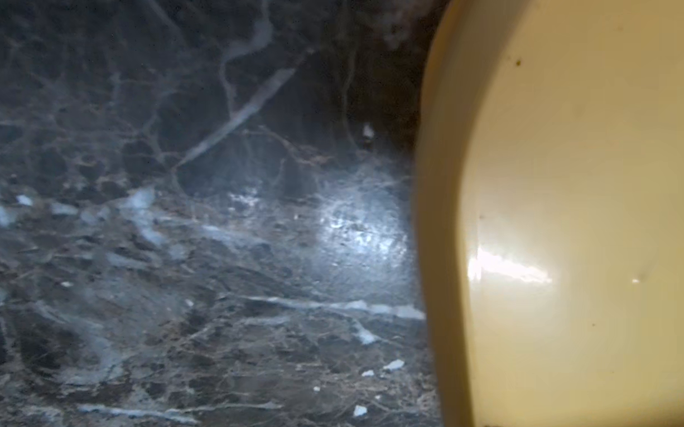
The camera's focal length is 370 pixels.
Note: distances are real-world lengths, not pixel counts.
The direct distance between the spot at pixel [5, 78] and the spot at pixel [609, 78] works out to 0.16 metres.
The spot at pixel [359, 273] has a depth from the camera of 0.13 metres.
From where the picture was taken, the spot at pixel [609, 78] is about 0.10 metres away.
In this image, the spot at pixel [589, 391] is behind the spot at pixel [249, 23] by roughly 0.03 metres.
